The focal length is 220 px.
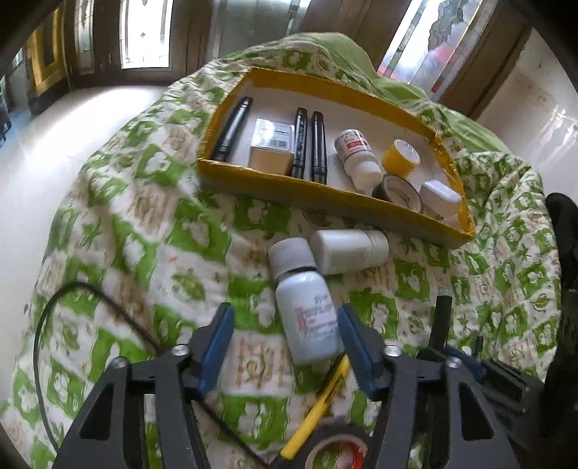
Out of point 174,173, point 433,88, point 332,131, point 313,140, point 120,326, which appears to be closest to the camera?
point 120,326

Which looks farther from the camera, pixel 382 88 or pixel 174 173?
pixel 382 88

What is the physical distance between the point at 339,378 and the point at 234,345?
7.4 centimetres

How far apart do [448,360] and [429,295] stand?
137 millimetres

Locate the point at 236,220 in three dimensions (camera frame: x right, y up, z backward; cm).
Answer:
(-3.7, 2.1, -16.3)

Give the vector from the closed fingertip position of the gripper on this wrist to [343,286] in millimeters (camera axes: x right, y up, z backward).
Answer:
(45, 5, -36)

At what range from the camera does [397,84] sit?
357 millimetres

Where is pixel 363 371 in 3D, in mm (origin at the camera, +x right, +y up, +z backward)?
(32, -49, -75)

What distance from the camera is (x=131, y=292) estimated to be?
0.369 feet

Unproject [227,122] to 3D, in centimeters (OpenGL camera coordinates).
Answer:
(-5.9, 12.8, -19.3)

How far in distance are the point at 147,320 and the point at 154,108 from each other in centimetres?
22.5

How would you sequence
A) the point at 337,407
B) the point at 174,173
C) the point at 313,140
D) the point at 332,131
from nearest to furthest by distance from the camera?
1. the point at 337,407
2. the point at 174,173
3. the point at 313,140
4. the point at 332,131

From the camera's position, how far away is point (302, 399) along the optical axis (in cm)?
12.1

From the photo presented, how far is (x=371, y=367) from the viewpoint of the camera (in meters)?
0.070

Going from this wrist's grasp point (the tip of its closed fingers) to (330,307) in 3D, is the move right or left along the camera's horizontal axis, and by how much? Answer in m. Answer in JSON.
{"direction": "right", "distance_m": 0.028}

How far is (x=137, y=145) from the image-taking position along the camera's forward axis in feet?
0.498

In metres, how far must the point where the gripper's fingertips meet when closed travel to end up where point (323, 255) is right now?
0.044

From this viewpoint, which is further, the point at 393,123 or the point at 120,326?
the point at 393,123

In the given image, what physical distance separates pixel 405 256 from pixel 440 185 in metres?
0.114

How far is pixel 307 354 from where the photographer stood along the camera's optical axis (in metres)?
0.114

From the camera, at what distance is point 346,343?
101mm

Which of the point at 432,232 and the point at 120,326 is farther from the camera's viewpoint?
the point at 432,232

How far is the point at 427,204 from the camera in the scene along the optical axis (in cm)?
22.2

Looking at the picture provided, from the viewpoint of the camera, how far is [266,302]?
14.5cm

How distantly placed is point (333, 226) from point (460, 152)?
31.0 centimetres

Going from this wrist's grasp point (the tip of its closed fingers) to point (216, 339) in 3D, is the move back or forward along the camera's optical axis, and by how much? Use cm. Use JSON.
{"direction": "back", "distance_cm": 4.3}

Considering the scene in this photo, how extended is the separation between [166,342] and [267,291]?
0.074 meters
